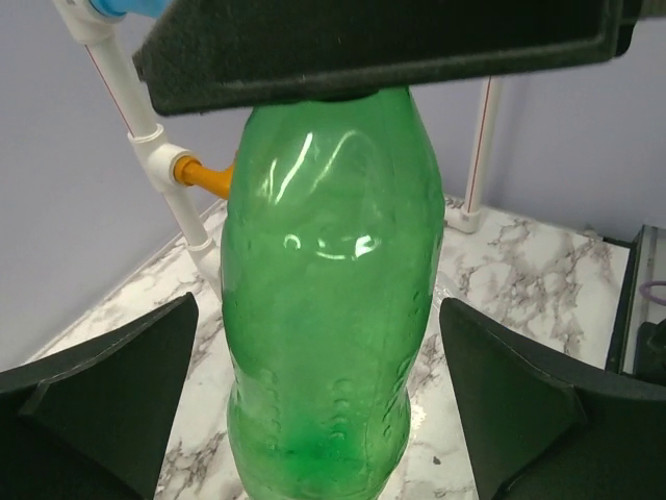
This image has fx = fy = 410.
Hey, is the green bottle within 100 mm of your fingertips right now?
Yes.
